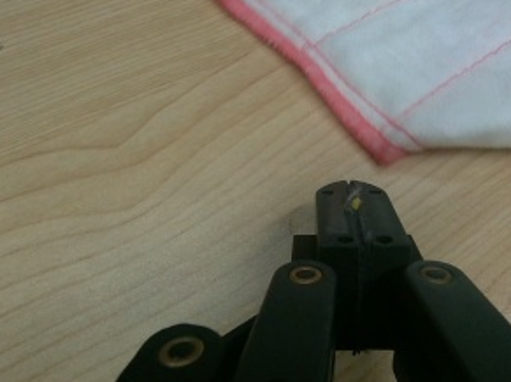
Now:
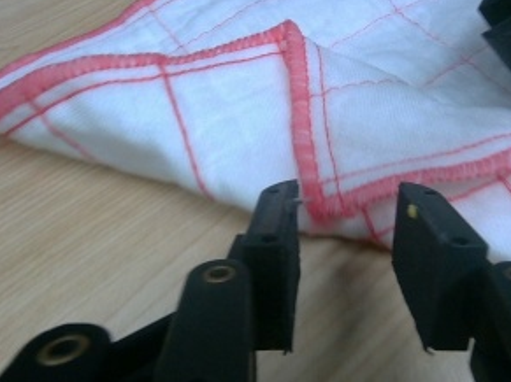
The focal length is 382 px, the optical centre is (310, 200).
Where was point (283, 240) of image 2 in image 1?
on the gripper
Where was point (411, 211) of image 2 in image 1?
on the gripper
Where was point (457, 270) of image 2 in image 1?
on the gripper
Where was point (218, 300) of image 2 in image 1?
on the gripper
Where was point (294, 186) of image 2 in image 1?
on the gripper
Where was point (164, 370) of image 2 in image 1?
on the gripper
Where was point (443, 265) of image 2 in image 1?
on the gripper
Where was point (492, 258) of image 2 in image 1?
on the gripper
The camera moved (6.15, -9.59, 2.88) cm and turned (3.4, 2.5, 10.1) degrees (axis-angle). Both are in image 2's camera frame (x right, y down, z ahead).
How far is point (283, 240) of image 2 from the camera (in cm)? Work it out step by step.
In image 1: it moves with the camera, so can't triangulate
Estimated depth ≈ 7.5 cm
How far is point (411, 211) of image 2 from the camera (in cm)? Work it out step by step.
In image 1: it moves with the camera, so can't triangulate
Estimated depth ≈ 8.3 cm
